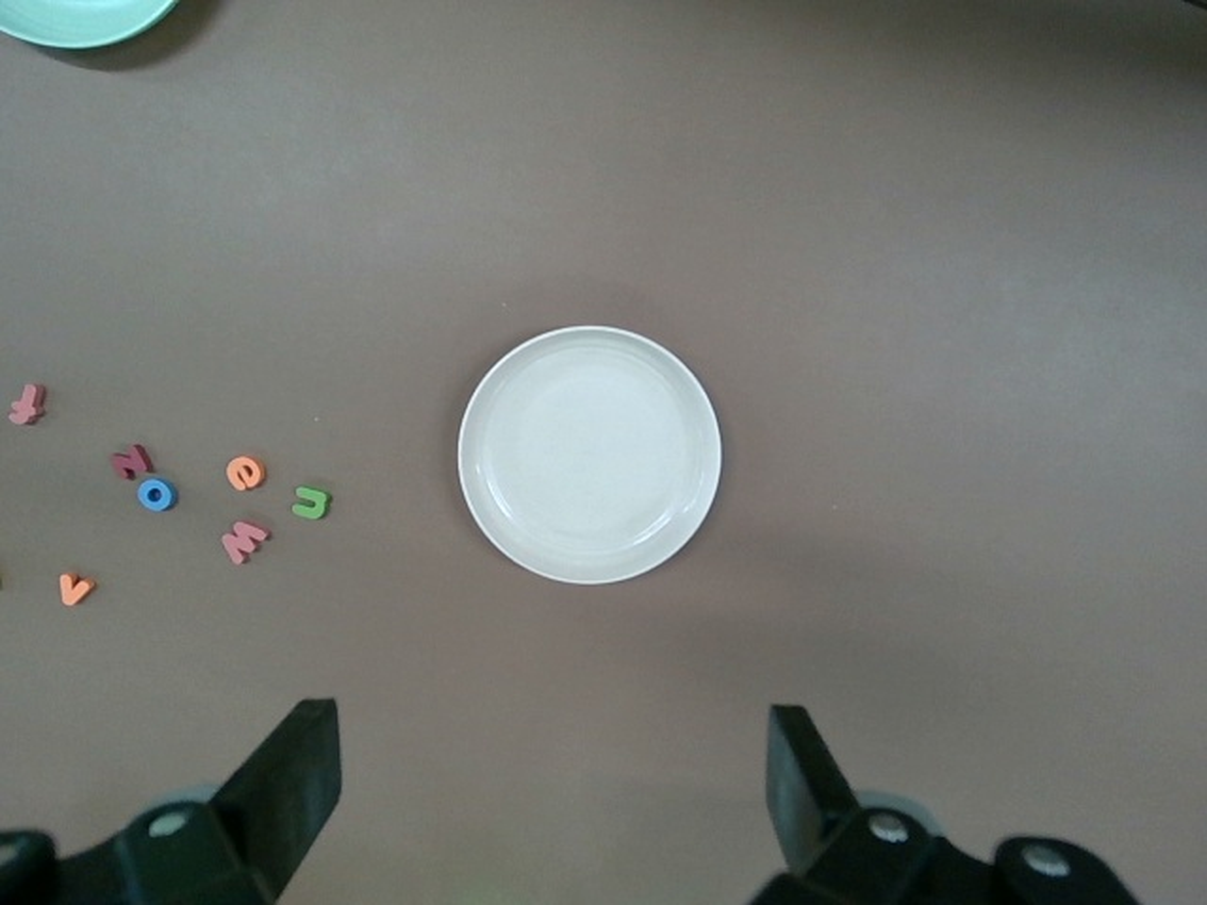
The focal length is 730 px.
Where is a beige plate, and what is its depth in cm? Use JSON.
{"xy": [589, 455], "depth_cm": 57.0}
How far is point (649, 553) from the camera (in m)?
0.57
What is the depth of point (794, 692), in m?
0.62
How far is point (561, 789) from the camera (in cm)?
62.8
